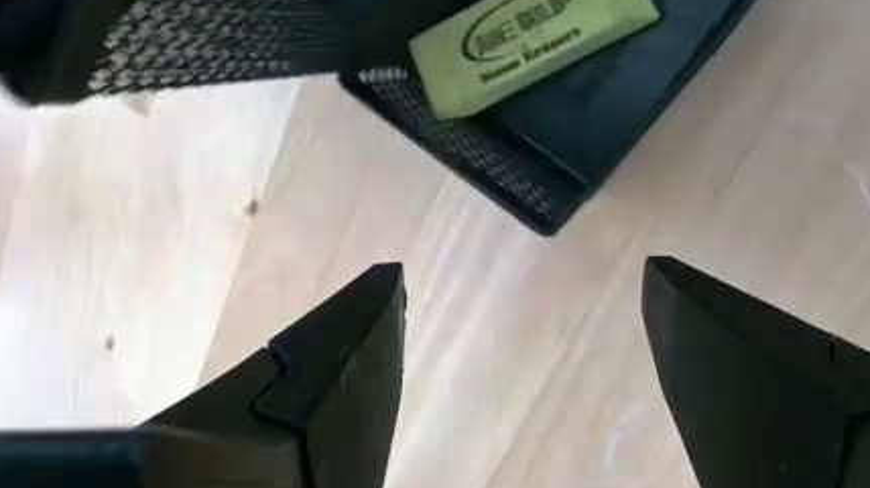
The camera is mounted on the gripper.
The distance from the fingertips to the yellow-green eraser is 55 mm.
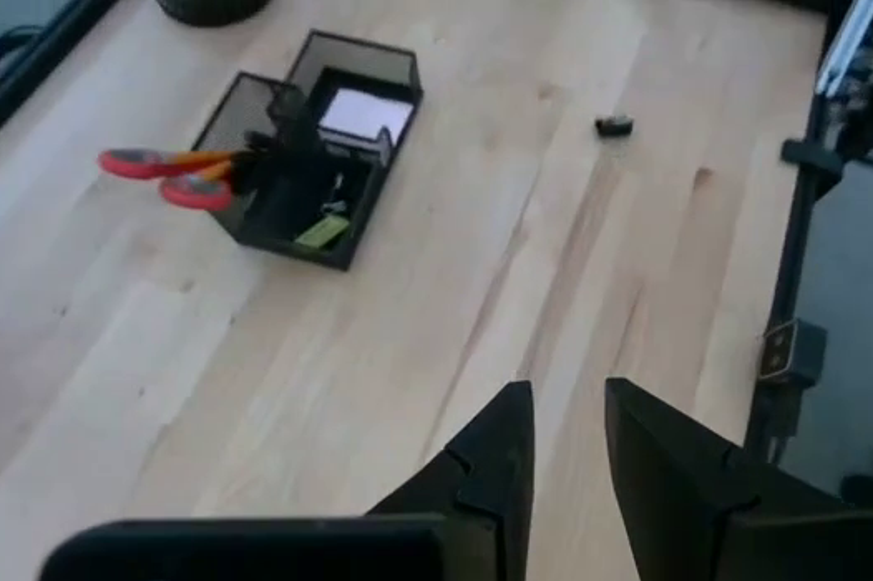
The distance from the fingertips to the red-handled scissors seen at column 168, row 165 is 344 mm.
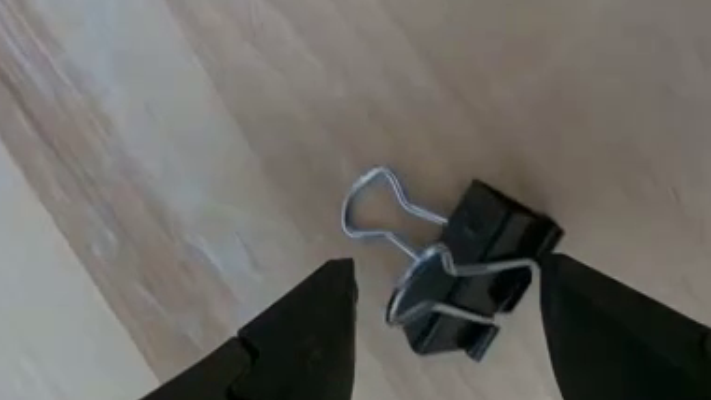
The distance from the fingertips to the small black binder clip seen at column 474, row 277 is 11 mm.
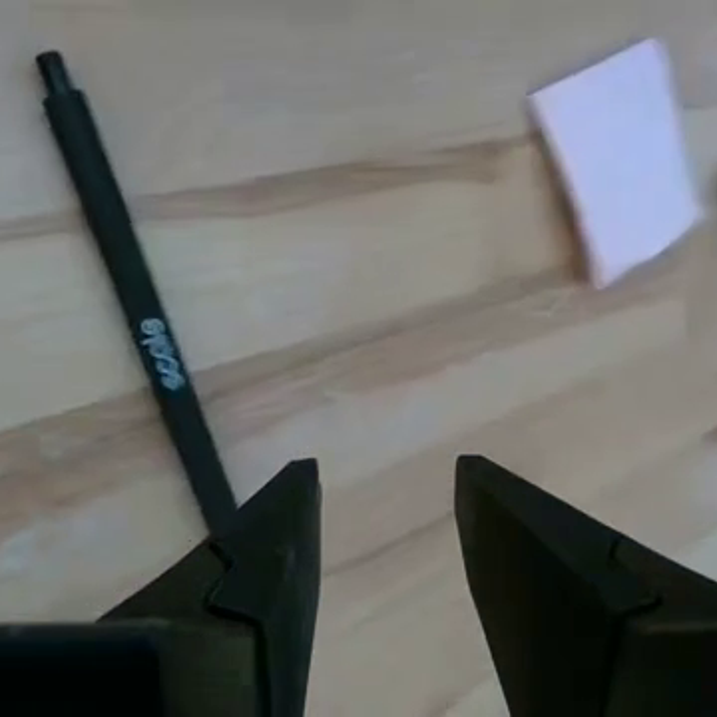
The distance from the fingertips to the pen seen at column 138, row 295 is 85 mm.
